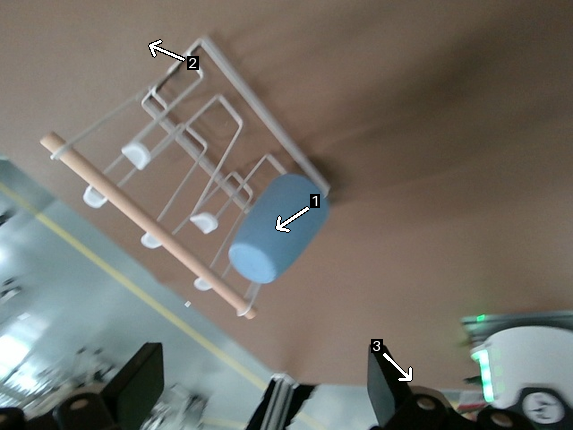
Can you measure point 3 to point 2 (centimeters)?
Best guess: 77.0 cm.
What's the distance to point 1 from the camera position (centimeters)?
Point 1 sits about 33.2 cm away.
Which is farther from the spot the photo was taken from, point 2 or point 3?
Farther: point 3
